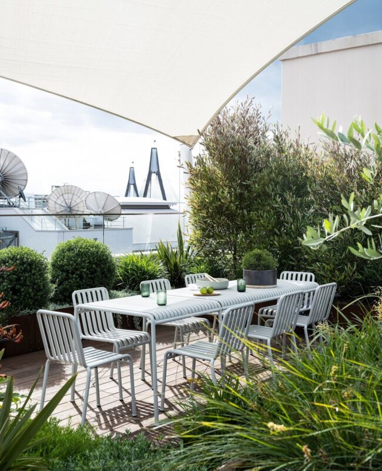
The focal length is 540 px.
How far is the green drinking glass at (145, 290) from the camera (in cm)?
516.4
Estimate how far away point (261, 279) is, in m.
5.809
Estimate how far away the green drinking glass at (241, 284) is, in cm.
538.7
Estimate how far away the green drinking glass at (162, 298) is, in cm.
464.5
